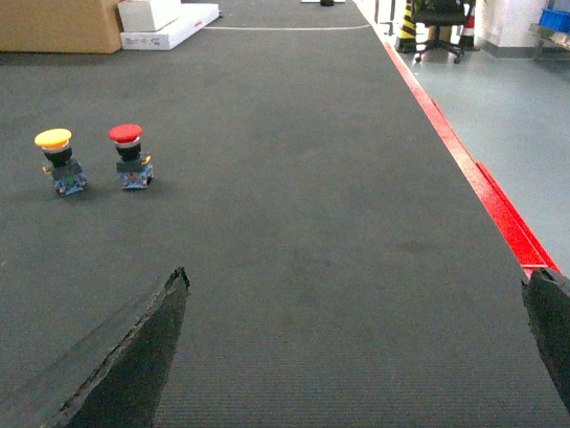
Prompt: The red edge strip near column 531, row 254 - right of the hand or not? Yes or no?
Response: yes

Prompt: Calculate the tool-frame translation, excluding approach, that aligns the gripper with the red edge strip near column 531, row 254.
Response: To line the gripper up with the red edge strip near column 531, row 254 in its own frame, it should move 21.9 cm to the right and 21.6 cm down.

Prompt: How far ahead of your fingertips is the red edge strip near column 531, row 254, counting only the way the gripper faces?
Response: Ignoring sideways offset, the red edge strip near column 531, row 254 is ahead of the fingertips along the gripper's pointing direction by 27.5 cm.

